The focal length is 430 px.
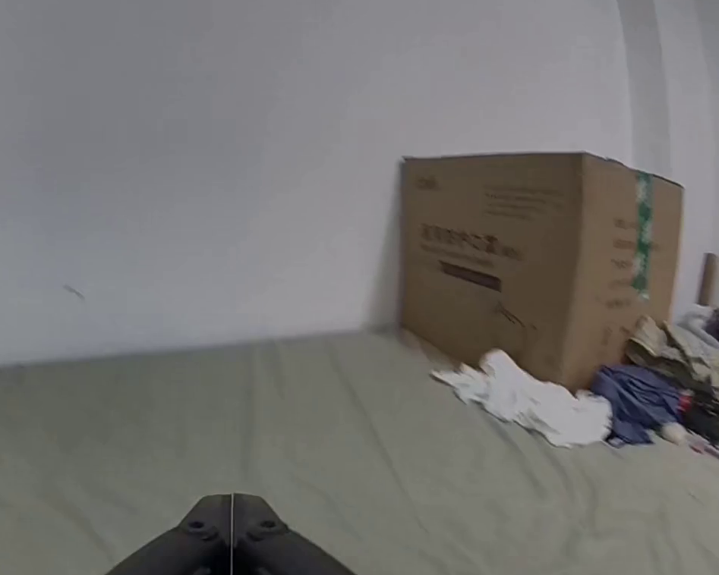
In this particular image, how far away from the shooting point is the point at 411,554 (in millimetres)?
443

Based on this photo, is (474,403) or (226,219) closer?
(474,403)

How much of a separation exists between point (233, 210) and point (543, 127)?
121.3 centimetres

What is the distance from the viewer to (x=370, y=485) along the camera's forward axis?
0.56 m

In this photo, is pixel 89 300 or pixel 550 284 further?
pixel 89 300

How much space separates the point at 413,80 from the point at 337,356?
0.84m

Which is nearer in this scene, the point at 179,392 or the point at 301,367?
the point at 179,392

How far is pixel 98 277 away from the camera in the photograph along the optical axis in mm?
919

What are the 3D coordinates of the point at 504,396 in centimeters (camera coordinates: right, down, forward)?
(29.3, 20.5, 81.8)

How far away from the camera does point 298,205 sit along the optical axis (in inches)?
44.65

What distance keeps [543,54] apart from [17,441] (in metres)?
1.98

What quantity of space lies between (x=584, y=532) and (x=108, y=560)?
23.48 inches

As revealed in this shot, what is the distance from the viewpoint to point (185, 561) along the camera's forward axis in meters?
0.07

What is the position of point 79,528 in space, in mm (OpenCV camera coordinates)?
(-324, 300, 390)

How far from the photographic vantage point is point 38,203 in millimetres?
812

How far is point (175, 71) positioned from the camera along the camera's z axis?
909mm

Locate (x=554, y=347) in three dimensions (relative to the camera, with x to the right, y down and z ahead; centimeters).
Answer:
(40.1, 11.1, 83.1)

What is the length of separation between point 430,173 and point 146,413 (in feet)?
3.02

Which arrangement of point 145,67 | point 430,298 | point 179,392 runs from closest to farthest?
point 179,392 < point 145,67 < point 430,298

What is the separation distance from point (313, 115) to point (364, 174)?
217mm

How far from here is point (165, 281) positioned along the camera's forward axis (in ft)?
3.29

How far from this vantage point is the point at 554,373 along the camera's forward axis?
83.0 cm

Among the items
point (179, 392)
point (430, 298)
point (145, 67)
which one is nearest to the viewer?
point (179, 392)
